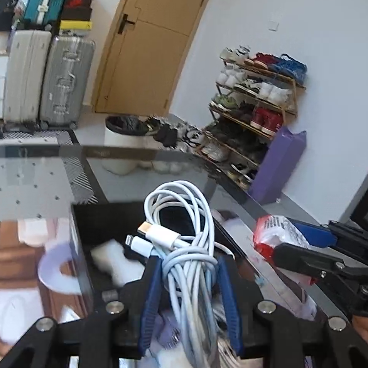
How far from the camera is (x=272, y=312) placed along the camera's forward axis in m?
0.070

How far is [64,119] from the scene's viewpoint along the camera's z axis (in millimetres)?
1649

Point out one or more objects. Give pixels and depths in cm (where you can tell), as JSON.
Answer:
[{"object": "shoe rack", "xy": [251, 106], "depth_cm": 172.5}, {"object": "black tray", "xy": [101, 214], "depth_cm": 26.3}, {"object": "coiled white charging cable", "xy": [181, 222]}]

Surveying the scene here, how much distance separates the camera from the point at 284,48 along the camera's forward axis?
60.68 inches

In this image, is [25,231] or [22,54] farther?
[22,54]

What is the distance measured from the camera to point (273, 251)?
0.497 feet

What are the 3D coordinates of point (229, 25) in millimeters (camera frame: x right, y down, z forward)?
(431, -1576, 1934)

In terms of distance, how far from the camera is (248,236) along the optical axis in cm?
43.1

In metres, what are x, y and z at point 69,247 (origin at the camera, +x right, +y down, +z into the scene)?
(-0.149, 0.080, 0.276)

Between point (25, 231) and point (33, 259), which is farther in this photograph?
point (25, 231)

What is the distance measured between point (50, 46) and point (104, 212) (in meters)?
1.713

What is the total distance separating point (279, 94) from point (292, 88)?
10.6 centimetres

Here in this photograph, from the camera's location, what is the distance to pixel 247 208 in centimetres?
54.8

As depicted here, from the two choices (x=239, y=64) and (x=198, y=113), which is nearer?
(x=239, y=64)

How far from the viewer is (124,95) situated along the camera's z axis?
2.352 m

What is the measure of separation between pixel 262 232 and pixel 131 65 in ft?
8.071

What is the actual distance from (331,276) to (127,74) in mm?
2513

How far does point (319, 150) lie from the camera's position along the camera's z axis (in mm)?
1447
